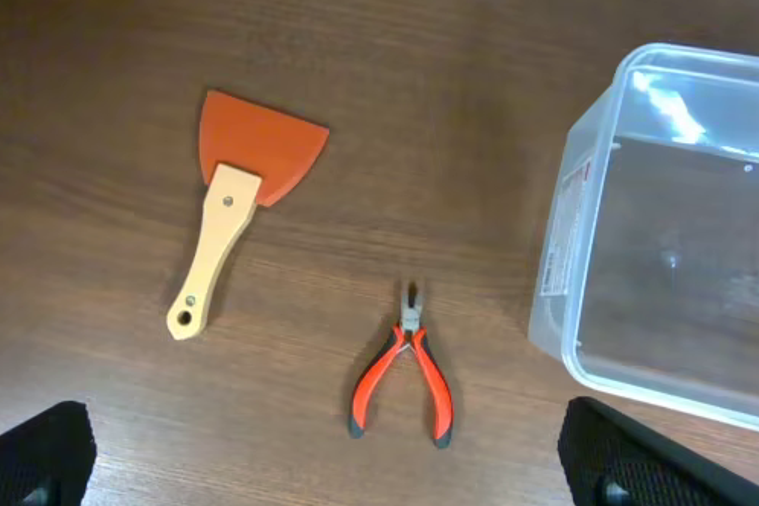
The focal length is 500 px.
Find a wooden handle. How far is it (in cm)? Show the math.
Location: (229, 201)
Opposite edges: (185, 338), (241, 170)
Size in the image = √((241 - 185)² + (338 - 170)²) = 177 px
True size ≈ 12.6 cm
Depth = focal length · true size / size in the image = 500 · 12.6 / 177 = 35.6 cm
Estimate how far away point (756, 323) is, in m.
0.335
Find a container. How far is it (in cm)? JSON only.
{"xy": [675, 301], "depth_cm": 34.1}
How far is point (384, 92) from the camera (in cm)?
37.1
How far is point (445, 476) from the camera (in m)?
0.343
